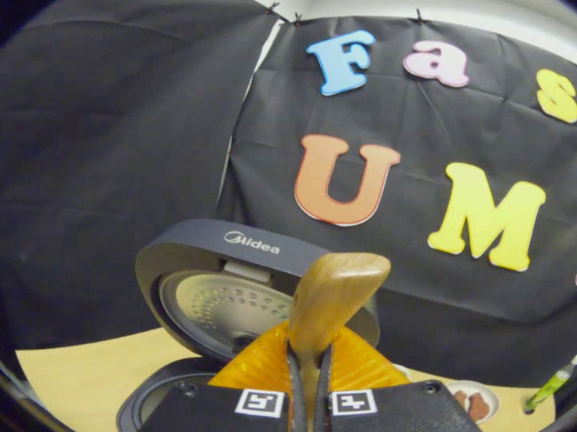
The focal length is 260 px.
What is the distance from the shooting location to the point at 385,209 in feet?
2.28

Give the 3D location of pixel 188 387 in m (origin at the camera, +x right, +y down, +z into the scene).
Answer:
(-0.036, 0.066, 0.061)

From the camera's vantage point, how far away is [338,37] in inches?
27.87

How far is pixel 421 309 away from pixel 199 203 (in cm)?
81.5

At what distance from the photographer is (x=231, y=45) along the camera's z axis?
0.75 m

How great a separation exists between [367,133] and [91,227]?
3.578 feet

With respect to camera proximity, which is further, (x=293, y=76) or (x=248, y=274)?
(x=293, y=76)

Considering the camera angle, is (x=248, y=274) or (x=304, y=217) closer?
(x=248, y=274)

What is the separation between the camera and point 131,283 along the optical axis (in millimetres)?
890

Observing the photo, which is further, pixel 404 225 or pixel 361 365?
pixel 404 225

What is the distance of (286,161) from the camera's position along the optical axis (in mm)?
810

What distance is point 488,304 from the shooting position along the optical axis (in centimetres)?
51.0

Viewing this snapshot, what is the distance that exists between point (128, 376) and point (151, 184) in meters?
0.74

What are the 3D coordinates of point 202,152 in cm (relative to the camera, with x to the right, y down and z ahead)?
(-30.3, -25.2, 81.4)

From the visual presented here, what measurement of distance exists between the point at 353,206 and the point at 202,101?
0.68 meters

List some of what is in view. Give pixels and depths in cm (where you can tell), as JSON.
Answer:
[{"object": "wooden spoon", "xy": [335, 296], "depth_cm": 8.4}, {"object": "small dish", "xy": [476, 400]}, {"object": "cooker lid", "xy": [217, 288]}]

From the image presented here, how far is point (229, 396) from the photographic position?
0.06m

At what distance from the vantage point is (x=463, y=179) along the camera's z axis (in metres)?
0.59
